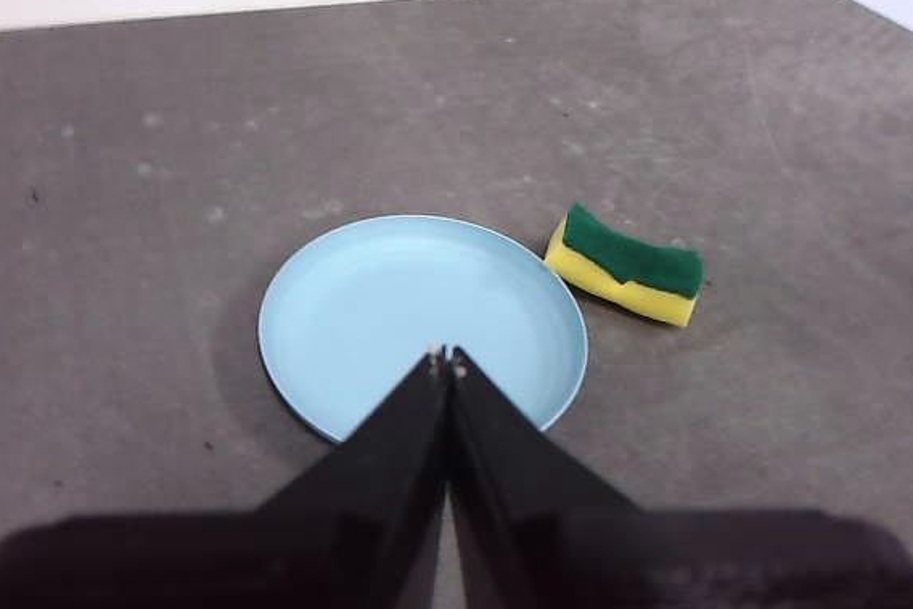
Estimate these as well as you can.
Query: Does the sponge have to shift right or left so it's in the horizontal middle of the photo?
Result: left
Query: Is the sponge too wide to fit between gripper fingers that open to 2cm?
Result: yes
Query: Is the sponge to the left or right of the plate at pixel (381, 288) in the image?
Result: right
